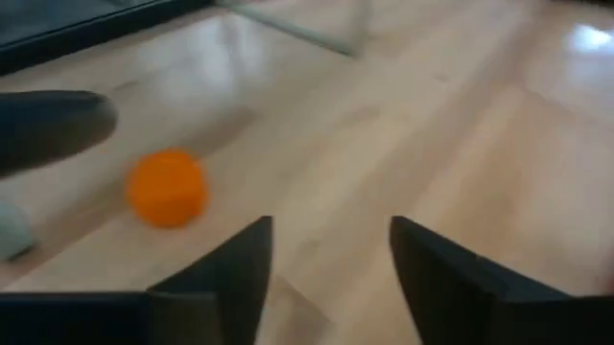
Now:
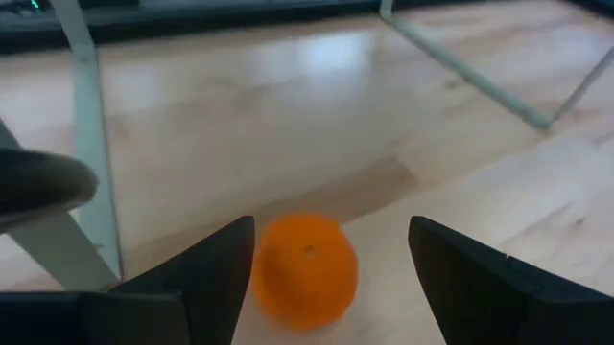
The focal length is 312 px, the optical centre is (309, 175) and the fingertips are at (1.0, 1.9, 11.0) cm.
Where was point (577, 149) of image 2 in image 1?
[377, 65]
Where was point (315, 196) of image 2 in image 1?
[176, 149]
